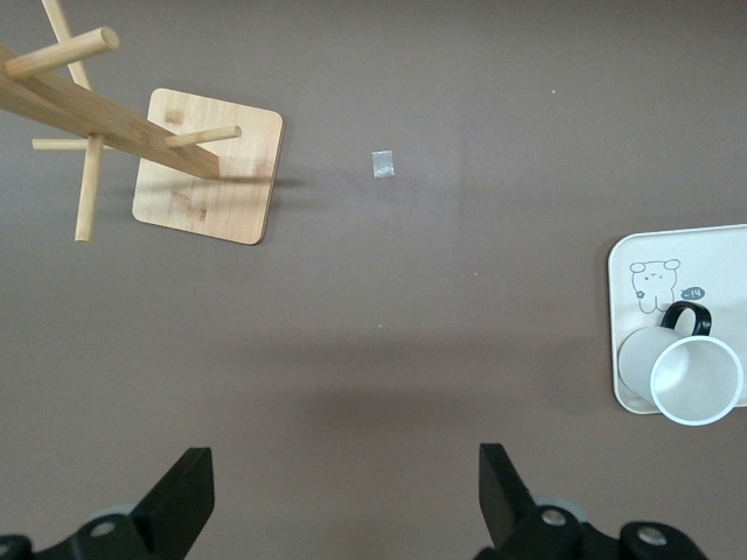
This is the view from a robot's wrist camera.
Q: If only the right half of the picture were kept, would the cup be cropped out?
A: No.
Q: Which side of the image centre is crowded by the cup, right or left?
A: Right.
